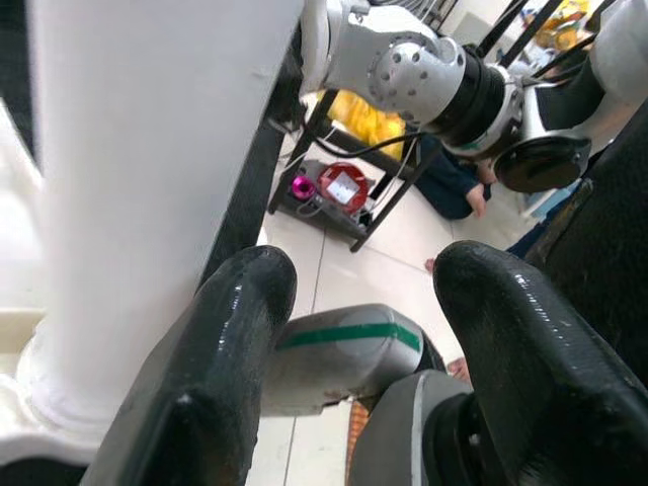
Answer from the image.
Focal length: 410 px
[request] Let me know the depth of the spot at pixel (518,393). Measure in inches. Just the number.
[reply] 2.6
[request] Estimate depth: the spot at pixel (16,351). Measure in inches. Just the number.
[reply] 5.7
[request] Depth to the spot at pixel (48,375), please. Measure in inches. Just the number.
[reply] 5.4
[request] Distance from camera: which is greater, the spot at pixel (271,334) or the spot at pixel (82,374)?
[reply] spot at pixel (82,374)
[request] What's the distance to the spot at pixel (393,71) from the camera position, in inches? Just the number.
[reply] 9.6
